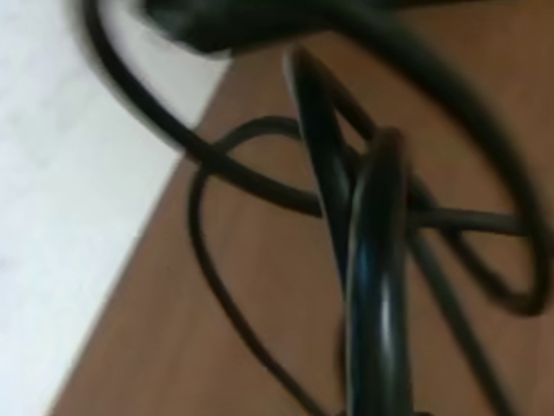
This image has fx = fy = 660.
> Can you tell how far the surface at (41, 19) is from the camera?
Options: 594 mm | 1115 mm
594 mm
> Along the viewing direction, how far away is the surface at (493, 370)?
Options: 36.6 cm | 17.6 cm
36.6 cm
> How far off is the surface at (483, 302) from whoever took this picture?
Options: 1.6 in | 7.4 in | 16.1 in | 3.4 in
16.1 in
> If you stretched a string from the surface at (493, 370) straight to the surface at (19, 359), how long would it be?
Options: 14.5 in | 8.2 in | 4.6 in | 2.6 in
14.5 in
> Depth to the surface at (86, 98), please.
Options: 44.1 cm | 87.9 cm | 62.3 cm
62.3 cm
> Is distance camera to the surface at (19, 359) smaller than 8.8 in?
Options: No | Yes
No
